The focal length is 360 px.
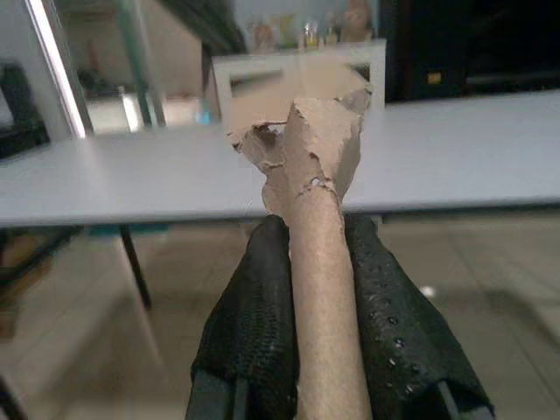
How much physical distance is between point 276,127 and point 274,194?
0.077 ft

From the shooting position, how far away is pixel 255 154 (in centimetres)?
13.0

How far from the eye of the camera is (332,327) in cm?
6.3

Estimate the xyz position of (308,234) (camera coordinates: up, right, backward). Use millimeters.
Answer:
(-5, 6, -76)

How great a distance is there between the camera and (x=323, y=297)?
66mm

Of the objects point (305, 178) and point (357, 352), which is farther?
point (305, 178)

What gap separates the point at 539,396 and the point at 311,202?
1.07 m

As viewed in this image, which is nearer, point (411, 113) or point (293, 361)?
point (293, 361)

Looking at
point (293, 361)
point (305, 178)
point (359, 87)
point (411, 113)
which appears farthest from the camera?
point (411, 113)

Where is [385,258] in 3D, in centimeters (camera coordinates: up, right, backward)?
(-0.9, 2.1, -7.1)

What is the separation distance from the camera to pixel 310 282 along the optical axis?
68 mm

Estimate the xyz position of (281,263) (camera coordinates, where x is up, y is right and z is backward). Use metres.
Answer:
(-0.010, 0.000, -0.071)

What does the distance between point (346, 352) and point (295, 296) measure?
1.4 cm

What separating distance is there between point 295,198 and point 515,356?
1.12 meters

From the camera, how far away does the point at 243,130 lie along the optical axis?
5.18 inches

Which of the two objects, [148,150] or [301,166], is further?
[148,150]

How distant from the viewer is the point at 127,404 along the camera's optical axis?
894 mm

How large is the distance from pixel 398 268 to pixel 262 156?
0.237 ft

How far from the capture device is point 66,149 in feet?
3.02

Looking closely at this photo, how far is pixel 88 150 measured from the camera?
90.4 centimetres

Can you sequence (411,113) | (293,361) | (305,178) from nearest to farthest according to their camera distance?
(293,361) < (305,178) < (411,113)

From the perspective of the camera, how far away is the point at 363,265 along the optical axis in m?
0.07
